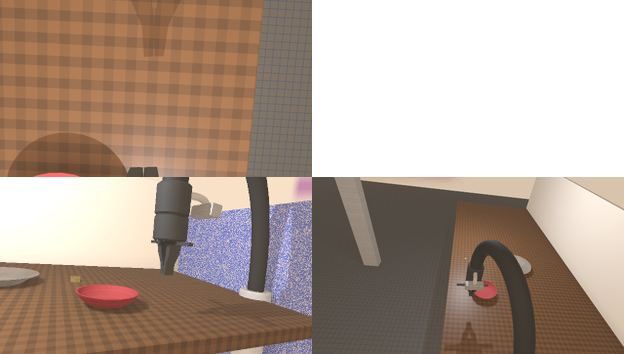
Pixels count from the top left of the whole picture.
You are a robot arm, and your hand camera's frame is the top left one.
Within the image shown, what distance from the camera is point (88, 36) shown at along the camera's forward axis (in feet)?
0.609

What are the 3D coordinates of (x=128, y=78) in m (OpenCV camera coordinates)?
(-0.028, -0.009, 0.189)

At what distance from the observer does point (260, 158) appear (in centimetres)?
105.8

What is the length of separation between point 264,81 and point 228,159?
976 millimetres

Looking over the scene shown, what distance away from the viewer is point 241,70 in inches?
7.41

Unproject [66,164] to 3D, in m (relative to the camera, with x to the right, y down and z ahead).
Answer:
(-0.093, 0.078, 0.197)

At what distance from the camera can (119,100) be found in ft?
0.626

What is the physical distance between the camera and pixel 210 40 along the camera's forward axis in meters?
0.186

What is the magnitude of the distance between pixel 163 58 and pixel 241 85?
0.272 feet

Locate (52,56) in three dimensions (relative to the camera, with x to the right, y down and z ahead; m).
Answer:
(-0.102, -0.031, 0.187)

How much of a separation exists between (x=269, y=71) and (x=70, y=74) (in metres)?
1.083

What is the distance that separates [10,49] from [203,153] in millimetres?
220

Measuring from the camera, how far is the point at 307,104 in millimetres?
1032

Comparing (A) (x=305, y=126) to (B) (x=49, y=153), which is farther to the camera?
(A) (x=305, y=126)

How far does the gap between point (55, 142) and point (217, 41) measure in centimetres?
19.2

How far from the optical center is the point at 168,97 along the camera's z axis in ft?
0.625

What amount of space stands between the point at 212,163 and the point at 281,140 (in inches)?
42.66

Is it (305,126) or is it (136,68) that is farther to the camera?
(305,126)

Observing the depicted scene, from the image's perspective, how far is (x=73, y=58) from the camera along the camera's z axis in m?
0.187

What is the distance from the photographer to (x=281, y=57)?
101.0 cm
